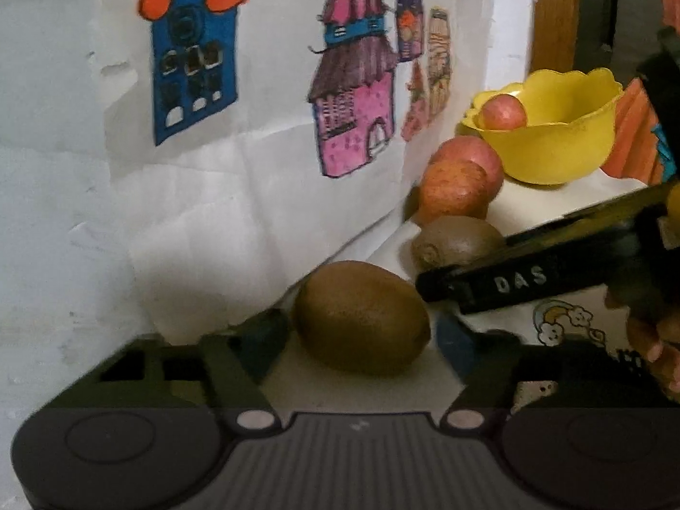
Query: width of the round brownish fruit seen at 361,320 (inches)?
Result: About 2.4 inches.
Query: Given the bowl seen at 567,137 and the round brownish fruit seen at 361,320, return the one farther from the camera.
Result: The bowl.
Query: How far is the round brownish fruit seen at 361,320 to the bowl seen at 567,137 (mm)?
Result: About 305 millimeters.
